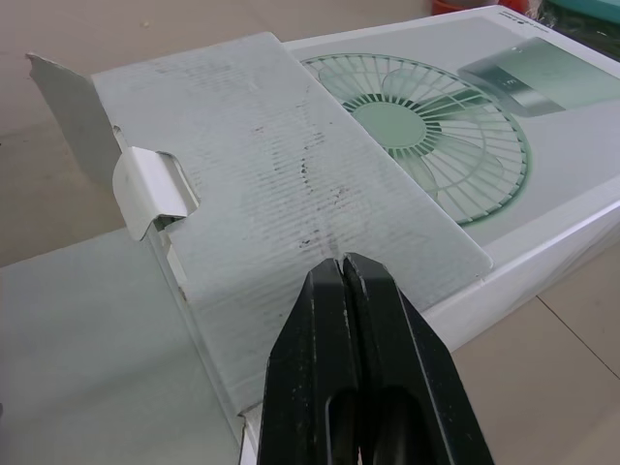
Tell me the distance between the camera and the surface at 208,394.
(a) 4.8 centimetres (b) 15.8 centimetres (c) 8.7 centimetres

b

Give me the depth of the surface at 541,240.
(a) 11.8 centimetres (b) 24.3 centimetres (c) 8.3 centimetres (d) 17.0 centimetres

a

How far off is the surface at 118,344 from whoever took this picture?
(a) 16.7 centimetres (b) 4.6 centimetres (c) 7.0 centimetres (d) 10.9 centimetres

a

